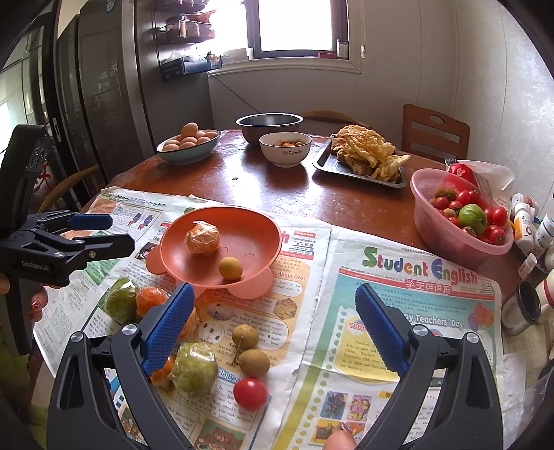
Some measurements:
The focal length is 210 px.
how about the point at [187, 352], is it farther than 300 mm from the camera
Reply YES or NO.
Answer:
NO
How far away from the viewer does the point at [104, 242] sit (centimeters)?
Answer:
Around 12.2 cm
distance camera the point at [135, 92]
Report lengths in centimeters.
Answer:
Around 60.4 cm
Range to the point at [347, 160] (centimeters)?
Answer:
Around 43.2 cm
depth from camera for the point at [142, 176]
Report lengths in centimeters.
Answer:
Around 47.6 cm
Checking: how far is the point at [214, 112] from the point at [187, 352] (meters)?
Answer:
Around 1.381 m
